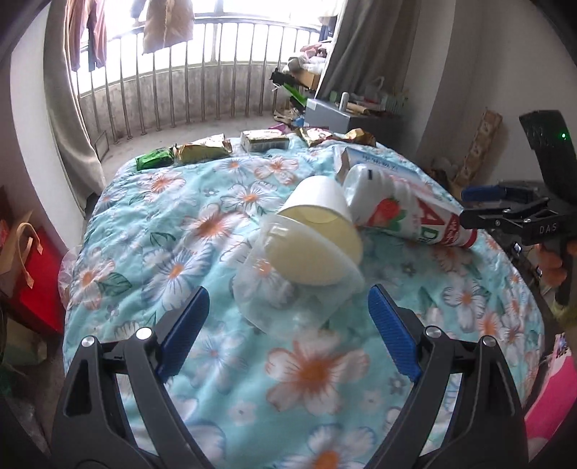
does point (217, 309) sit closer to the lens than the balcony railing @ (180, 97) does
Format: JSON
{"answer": true}
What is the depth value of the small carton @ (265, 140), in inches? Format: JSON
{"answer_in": 13.8}
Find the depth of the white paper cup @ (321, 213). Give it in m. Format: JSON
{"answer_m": 0.150}
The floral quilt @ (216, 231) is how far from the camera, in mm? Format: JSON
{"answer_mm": 203}
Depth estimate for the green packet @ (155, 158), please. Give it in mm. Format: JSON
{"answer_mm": 300}
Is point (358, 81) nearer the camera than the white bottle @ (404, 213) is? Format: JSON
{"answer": false}
